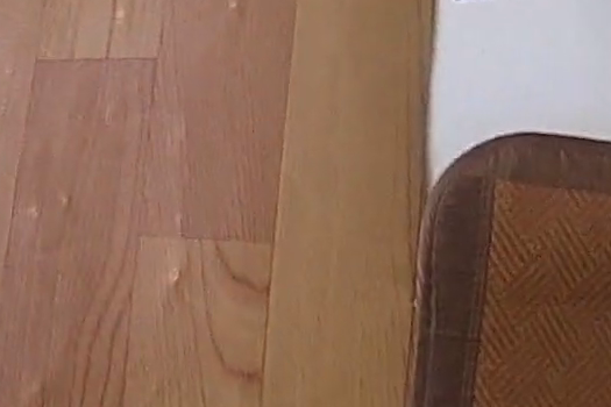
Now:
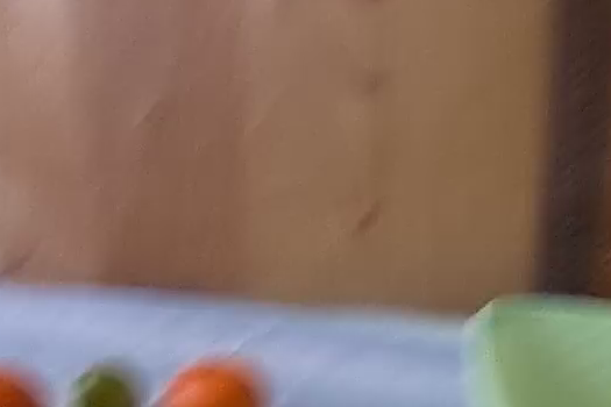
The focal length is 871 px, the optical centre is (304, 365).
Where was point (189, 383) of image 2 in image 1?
out of view
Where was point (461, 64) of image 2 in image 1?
[333, 360]
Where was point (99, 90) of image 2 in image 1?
out of view
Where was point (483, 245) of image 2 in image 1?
out of view
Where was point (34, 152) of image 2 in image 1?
out of view
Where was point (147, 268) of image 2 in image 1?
out of view
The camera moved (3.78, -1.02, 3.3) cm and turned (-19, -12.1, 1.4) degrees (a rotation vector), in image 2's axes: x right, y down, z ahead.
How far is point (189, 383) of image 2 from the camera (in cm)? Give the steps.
In image 1: out of view, so can't triangulate
Depth ~ 32.6 cm
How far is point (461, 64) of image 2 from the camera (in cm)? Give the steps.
In image 1: (333, 360)
Lens distortion: too large to triangulate
Depth ~ 45.8 cm
